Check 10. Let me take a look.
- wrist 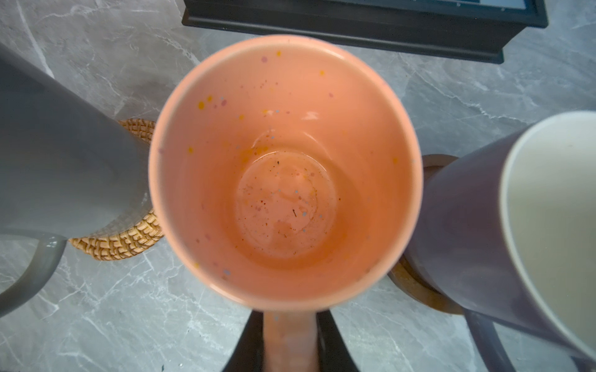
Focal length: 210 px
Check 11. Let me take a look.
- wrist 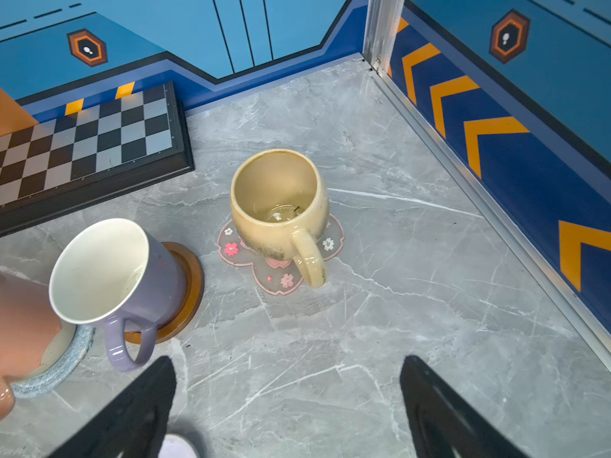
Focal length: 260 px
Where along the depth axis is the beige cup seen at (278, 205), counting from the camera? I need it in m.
~0.319 metres

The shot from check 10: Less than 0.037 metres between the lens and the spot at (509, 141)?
no

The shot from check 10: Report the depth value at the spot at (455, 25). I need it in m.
~0.179 metres

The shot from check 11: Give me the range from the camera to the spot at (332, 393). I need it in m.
~0.248 metres

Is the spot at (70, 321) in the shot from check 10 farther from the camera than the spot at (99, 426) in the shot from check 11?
yes

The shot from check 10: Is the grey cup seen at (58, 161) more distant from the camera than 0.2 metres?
no

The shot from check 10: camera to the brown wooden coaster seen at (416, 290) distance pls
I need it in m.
~0.147 metres

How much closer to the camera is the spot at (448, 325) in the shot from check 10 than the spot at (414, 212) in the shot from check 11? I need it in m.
0.174 metres

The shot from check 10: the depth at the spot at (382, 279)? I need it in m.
~0.158 metres

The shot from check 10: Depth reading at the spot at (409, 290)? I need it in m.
~0.147 metres

